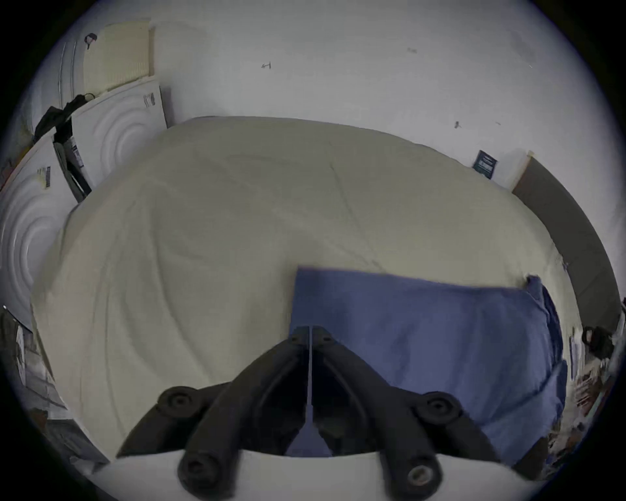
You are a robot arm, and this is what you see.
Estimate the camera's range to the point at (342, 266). 0.209 meters
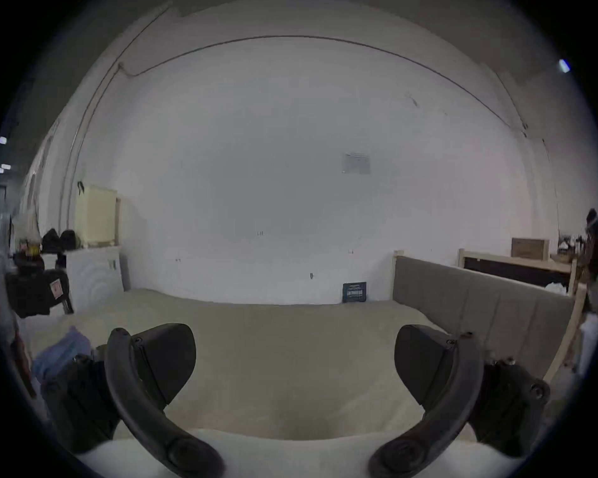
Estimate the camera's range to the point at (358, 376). 0.436 meters
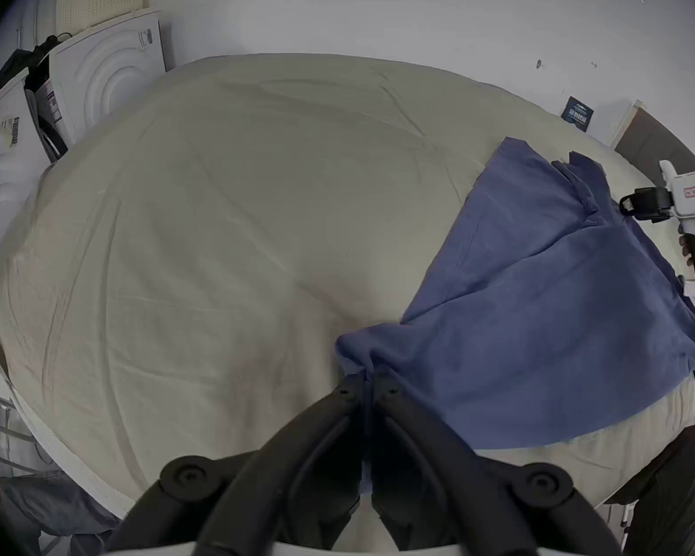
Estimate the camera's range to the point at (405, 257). 0.176 meters
